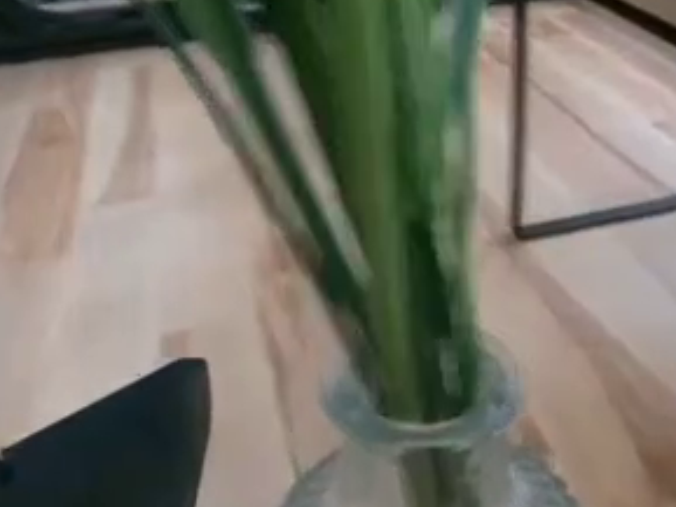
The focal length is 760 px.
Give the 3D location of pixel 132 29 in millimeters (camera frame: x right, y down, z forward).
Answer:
(-173, -191, 666)

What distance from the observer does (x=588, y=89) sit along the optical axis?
0.528 m

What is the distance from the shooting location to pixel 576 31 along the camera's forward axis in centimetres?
63.1

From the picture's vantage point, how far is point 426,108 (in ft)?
0.306

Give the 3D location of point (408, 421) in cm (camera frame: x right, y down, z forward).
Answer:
(1.1, 2.5, 11.4)

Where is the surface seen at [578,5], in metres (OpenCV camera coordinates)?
(0.224, -0.230, 0.694)

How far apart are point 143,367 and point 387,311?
0.233 m

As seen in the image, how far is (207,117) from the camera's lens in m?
0.529

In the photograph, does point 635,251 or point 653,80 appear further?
point 653,80

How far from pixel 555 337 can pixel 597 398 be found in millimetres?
38

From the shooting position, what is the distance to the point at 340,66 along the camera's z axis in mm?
88

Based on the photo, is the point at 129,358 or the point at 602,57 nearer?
the point at 129,358

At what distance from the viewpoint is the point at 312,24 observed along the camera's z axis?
0.087 metres

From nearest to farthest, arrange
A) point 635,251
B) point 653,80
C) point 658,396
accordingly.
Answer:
point 658,396 → point 635,251 → point 653,80

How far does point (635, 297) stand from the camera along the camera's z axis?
32.9cm

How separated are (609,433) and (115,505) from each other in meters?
0.226

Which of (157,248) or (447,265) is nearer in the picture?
(447,265)

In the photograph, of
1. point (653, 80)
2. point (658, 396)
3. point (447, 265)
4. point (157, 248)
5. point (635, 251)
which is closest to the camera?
point (447, 265)

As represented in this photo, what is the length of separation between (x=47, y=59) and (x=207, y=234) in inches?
13.50

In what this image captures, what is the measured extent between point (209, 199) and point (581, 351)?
0.225 m

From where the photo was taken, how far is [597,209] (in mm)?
394

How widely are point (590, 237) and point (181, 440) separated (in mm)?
314

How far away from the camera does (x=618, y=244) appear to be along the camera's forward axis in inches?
14.38
